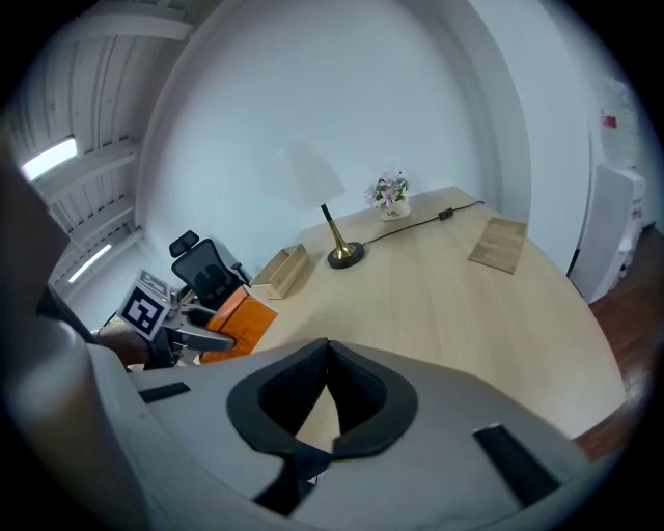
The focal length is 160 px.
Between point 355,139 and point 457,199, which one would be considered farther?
point 355,139

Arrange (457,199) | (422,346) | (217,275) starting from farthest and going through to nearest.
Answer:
(217,275), (457,199), (422,346)

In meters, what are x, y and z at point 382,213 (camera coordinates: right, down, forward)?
(0.218, -0.223, 0.649)

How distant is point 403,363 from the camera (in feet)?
0.236

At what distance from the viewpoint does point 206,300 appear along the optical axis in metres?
1.169

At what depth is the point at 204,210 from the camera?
1.126 meters

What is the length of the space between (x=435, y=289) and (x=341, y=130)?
864 mm

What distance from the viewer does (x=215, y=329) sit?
209mm

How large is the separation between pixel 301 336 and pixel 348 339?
0.113 metres

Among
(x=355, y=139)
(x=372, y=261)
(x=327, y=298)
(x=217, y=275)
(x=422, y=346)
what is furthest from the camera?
(x=217, y=275)

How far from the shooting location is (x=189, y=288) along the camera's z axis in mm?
1118

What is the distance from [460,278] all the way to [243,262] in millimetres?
1541

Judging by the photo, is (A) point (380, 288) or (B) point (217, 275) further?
(B) point (217, 275)

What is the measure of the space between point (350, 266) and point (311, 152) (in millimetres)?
333

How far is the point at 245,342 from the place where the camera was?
0.749ft

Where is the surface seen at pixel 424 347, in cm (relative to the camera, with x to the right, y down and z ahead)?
(14.7, 13.3, 21.0)

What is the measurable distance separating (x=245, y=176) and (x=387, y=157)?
2.997 ft

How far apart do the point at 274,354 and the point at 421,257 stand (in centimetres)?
40.7

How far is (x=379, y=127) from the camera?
624mm

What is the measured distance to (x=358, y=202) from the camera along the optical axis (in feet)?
2.892

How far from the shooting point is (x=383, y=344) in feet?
0.808

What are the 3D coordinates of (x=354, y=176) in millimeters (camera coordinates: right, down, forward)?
(122, -486, 802)

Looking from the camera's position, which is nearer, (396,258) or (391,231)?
(396,258)
